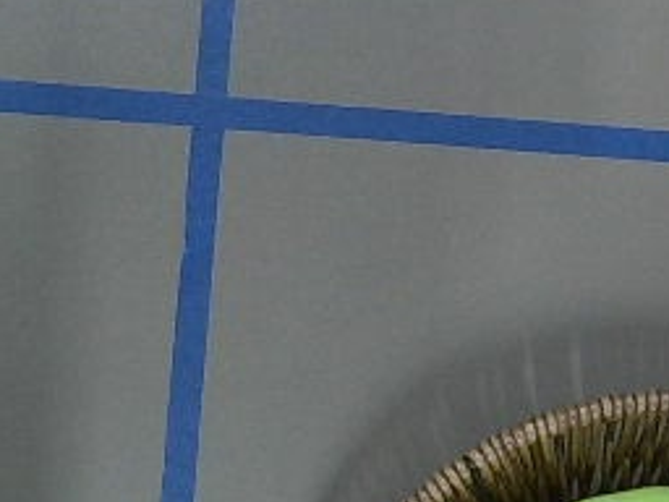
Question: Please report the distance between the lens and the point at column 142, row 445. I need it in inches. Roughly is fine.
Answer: 15

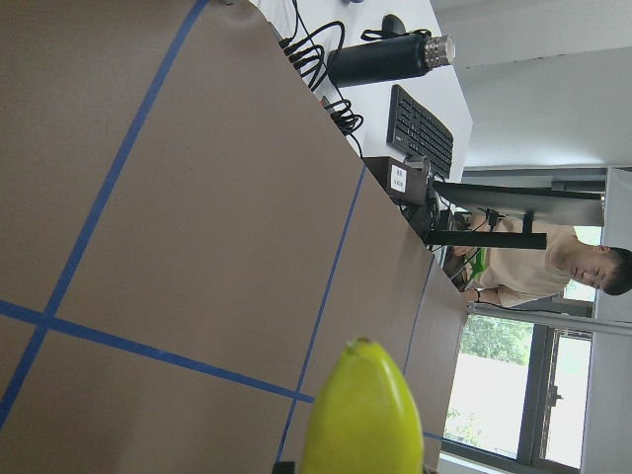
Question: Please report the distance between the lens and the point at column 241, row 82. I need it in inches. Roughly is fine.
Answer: 21

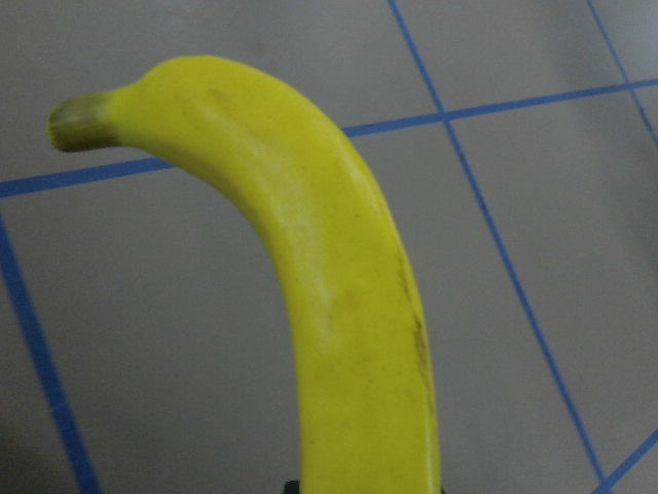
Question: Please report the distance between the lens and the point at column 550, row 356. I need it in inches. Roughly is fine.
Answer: 19

